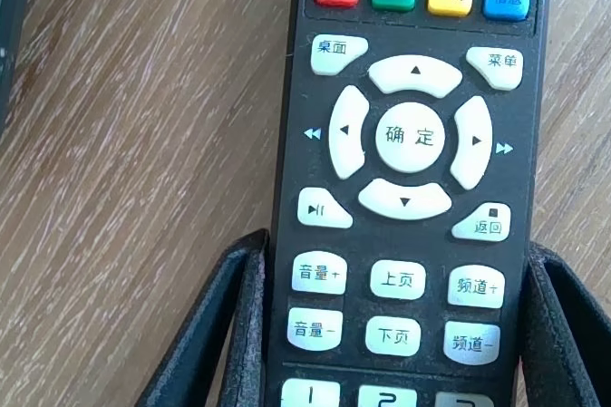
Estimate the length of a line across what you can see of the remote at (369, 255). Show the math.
Actual span ≈ 4.3 cm
Opposite edges: (270, 247), (524, 268)
Apparent span = √((524 - 270)² + (268 - 247)²) = 255 px
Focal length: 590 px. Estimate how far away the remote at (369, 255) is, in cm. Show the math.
Distance = focal length × actual span / apparent span = 590 × 4.3 / 255 = 9.9 cm
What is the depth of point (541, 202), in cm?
14.0
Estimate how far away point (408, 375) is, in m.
0.100
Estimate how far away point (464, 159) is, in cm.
9.7
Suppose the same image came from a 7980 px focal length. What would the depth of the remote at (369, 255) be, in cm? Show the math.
Distance = focal length × actual span / apparent span = 7980 × 4.3 / 255 = 134.6 cm
